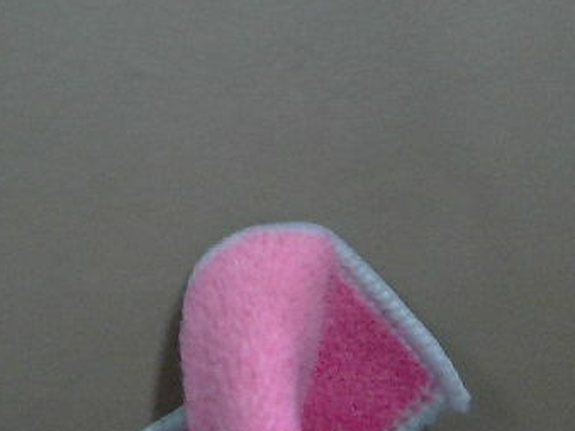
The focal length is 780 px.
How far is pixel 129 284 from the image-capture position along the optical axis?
0.578 ft

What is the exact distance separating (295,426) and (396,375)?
0.037 m

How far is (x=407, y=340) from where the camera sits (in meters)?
0.185

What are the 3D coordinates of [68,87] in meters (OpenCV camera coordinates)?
(-0.047, -0.028, 0.165)

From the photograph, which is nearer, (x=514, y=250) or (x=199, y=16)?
(x=199, y=16)

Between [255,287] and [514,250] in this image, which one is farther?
[514,250]

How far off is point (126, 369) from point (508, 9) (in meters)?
0.119

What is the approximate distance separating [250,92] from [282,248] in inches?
1.39

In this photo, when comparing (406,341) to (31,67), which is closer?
(31,67)

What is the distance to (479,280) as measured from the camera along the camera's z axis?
0.191m

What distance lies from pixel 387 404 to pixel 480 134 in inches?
2.55

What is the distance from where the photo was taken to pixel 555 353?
19.8 cm

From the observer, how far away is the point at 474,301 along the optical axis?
7.54 inches

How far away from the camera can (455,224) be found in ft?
0.615

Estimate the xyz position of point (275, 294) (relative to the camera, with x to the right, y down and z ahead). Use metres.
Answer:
(-0.003, 0.017, 0.169)

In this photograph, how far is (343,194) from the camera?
0.181 metres

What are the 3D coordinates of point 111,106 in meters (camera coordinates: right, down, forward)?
(-0.039, -0.024, 0.168)

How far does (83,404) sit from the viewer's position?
0.179 metres

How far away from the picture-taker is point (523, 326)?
7.68 inches

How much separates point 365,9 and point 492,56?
1.24 inches

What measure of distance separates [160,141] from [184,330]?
1.63 inches
